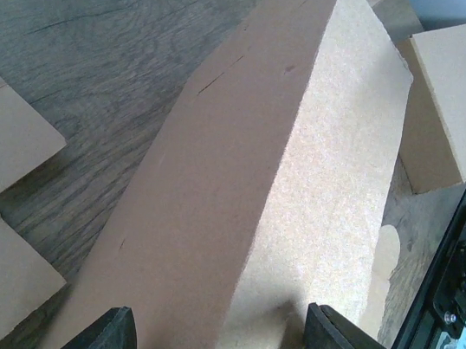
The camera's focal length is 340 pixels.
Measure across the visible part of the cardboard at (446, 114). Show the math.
Actual size ≈ 20.3 cm
Opposite edges: (445, 28), (447, 185)
Size in the image = √((447 - 445)² + (185 - 28)²) = 157 px
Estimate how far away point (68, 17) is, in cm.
25.7
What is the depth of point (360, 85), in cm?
12.7
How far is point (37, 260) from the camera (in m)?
0.205
